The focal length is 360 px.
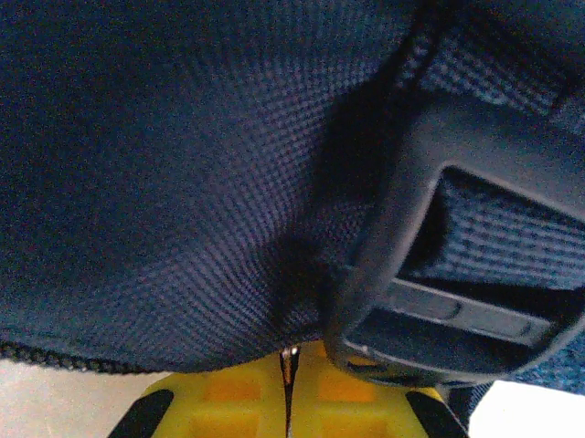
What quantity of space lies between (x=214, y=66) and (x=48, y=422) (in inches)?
3.71

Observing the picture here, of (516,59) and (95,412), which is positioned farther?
(95,412)

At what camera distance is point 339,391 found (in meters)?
0.066

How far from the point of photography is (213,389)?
0.220 feet

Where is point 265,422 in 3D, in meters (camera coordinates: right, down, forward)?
(-0.003, 0.031, 0.055)

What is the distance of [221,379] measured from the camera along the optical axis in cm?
7.0

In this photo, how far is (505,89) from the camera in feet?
0.102

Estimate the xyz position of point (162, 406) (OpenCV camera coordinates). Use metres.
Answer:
(-0.020, 0.030, 0.059)

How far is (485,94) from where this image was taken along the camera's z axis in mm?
31

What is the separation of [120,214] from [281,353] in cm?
5.3

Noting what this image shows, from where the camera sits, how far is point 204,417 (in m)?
0.059

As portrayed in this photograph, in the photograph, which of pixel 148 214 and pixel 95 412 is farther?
pixel 95 412

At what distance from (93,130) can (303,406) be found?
52 mm

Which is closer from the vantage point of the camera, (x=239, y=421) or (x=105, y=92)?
(x=105, y=92)

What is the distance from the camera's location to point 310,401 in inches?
2.38

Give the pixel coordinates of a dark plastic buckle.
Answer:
(466,265)

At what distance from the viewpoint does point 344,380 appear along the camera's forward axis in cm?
7.0
